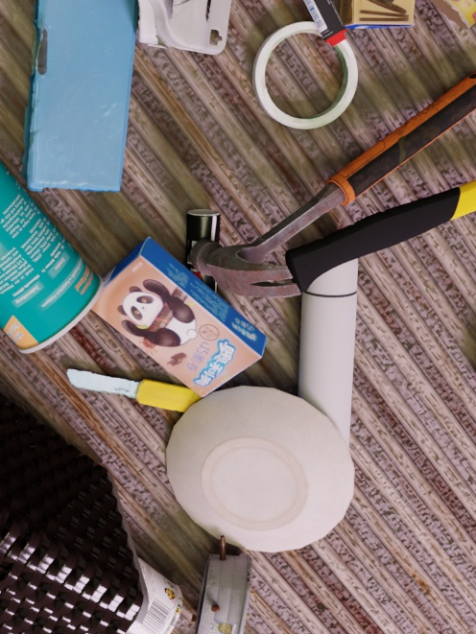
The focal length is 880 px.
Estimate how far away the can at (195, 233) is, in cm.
82.7
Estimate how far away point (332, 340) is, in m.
0.83
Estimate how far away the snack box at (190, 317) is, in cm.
82.3
